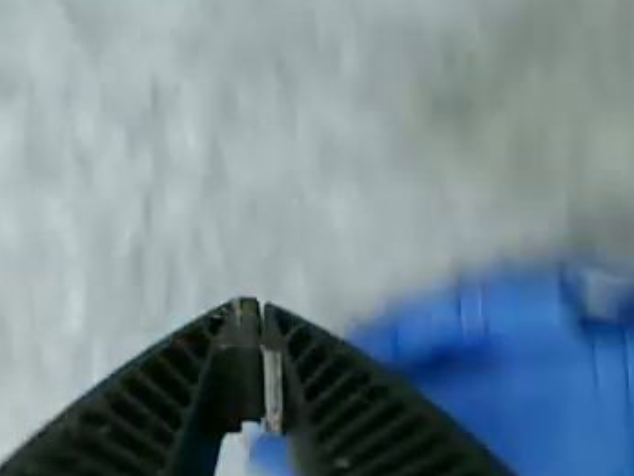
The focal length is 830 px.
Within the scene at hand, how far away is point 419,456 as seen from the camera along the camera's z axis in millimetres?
96

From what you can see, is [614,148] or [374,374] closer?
[374,374]

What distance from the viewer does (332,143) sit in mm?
168

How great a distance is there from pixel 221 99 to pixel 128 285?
0.046 meters

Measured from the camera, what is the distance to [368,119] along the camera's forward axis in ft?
0.547

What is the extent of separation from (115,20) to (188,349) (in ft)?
0.236

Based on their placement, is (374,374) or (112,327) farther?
(112,327)

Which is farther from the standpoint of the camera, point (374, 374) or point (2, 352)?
point (2, 352)

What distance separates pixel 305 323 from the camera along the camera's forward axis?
0.124 m

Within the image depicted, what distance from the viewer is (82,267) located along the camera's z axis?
177 mm

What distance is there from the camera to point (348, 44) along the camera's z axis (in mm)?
161

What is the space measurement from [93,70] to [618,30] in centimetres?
10.3

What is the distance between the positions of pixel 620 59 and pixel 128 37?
97 millimetres

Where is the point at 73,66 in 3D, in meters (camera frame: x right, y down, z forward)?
(-0.048, -0.034, 0.160)

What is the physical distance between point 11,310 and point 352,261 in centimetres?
7.5

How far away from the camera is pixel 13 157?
0.167 m

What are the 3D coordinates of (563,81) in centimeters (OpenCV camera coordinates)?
(4.9, -3.1, 16.6)

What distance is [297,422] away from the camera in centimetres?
10.6

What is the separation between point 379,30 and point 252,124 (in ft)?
0.103

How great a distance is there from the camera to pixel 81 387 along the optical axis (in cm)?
18.9

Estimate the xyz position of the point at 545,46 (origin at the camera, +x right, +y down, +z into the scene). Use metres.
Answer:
(0.045, -0.038, 0.163)
